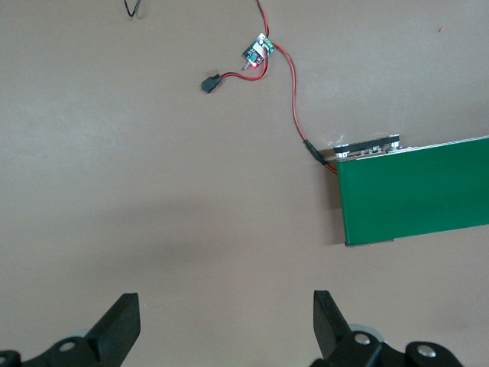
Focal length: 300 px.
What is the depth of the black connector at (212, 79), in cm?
54.3
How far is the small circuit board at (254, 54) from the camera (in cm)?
50.0
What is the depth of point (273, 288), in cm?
60.7
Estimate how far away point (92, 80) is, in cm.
54.8
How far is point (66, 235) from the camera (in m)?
0.599
